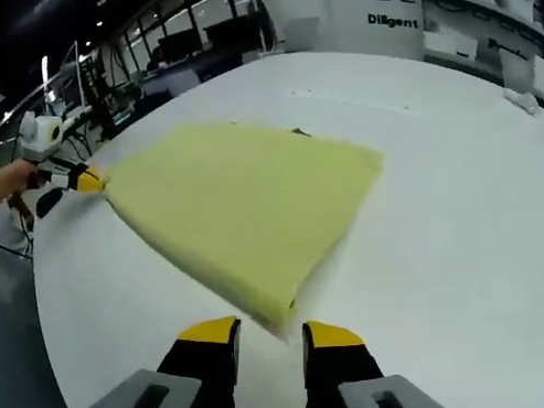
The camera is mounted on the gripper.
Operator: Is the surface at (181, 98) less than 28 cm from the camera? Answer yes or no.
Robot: no
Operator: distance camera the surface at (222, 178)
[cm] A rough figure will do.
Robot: roughly 26 cm
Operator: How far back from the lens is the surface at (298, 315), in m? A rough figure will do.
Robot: roughly 0.14 m
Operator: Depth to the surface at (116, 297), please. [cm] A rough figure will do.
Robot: roughly 17 cm
